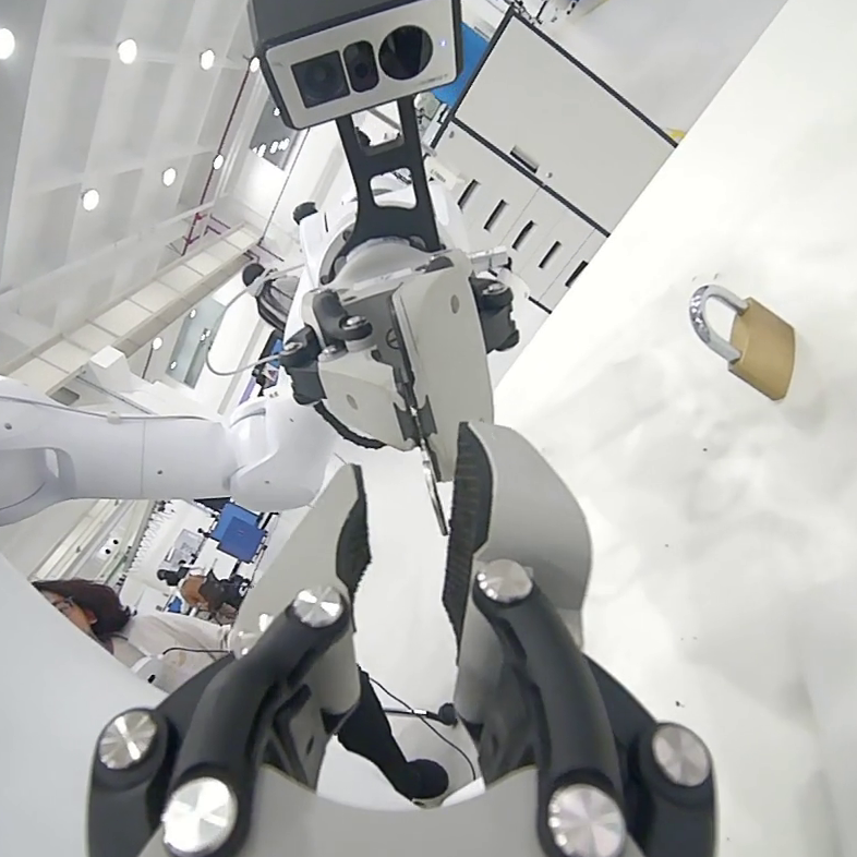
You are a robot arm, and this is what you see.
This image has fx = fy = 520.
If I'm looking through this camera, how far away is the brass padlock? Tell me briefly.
Depth: 25 centimeters.
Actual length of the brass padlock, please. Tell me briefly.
Roughly 6 centimeters at its longest.
